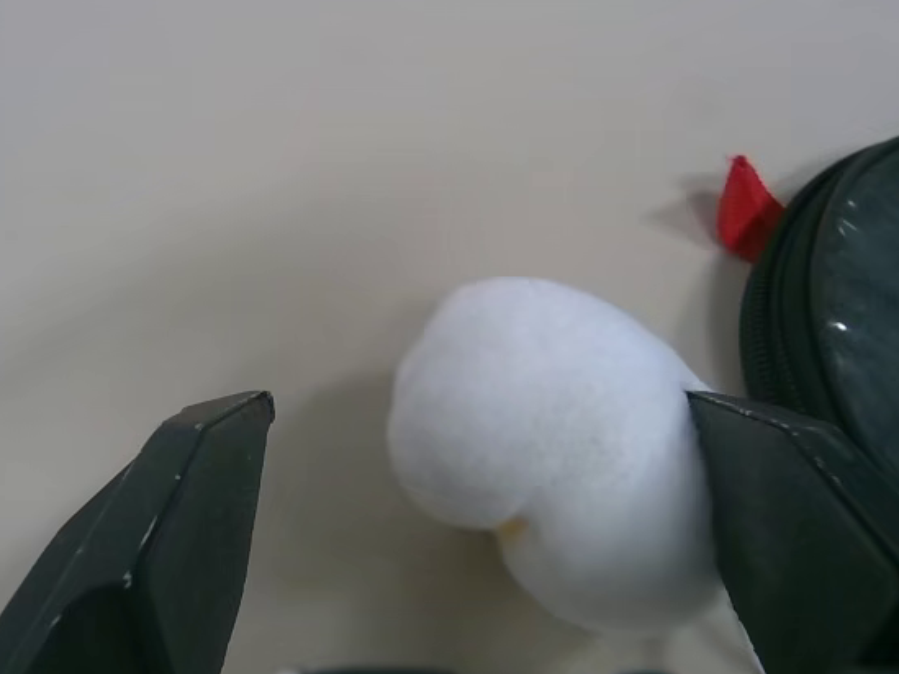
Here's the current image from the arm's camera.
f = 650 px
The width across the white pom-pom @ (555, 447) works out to 2.1 in.
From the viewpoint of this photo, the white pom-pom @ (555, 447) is 3.6 in away.
